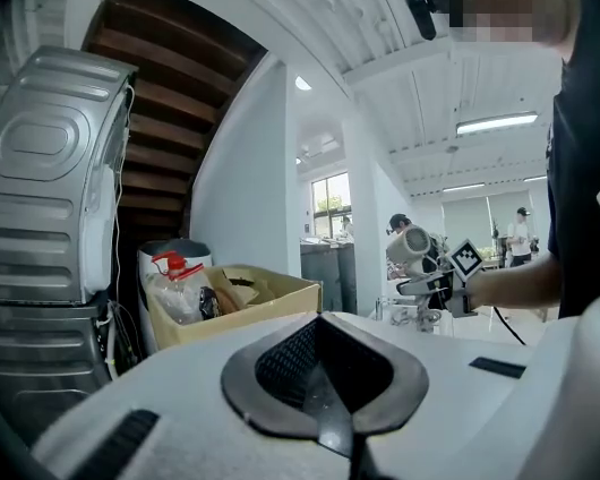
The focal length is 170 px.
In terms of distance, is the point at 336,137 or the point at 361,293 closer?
the point at 361,293

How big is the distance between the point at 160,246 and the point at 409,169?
4.50 m

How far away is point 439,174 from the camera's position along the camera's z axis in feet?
11.20

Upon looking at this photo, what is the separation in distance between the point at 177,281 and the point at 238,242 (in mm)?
700

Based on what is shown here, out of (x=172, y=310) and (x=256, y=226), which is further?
(x=256, y=226)

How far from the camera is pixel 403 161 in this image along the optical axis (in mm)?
2631

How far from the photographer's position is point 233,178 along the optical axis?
4.253 feet

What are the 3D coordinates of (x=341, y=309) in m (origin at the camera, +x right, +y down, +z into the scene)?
(0.346, 0.605, 1.393)

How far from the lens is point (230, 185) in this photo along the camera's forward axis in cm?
133.0

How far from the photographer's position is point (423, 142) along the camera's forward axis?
7.148ft

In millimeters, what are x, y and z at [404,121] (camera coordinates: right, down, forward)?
(1459, -1673, 1821)

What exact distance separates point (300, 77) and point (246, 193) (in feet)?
3.76

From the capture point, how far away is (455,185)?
3229mm

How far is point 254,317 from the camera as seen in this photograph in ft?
1.46

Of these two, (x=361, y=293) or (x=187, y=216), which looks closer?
(x=361, y=293)

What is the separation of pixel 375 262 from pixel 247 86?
2106 millimetres

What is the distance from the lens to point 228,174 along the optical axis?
1374 mm

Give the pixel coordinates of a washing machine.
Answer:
(45, 203)
